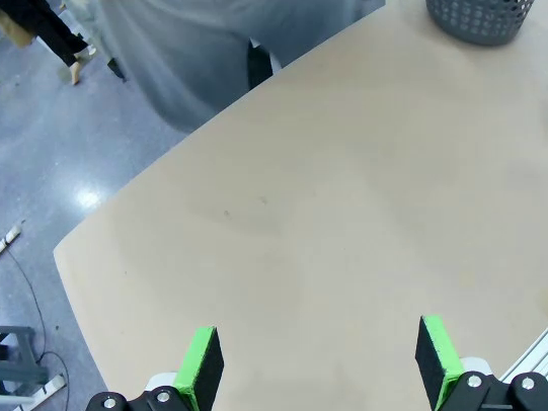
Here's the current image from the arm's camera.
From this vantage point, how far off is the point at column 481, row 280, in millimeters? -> 422 millimeters.
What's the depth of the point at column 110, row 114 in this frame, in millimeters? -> 1933 millimeters.
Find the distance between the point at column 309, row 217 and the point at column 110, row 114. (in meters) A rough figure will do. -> 1.82 meters.
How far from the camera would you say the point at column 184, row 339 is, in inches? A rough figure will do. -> 19 inches.
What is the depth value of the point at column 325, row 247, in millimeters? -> 490 millimeters.
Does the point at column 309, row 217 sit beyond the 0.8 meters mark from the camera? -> No.
